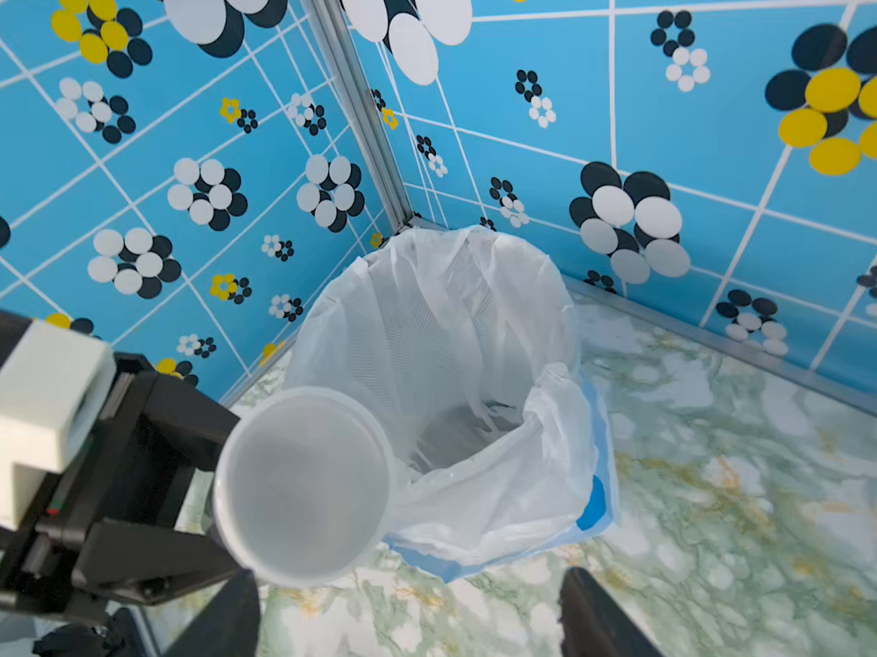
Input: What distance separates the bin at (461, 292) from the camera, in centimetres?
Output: 44.2 centimetres
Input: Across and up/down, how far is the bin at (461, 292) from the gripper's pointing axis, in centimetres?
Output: Right by 5.9 centimetres; down by 7.4 centimetres
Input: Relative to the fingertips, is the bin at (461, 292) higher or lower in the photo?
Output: Higher
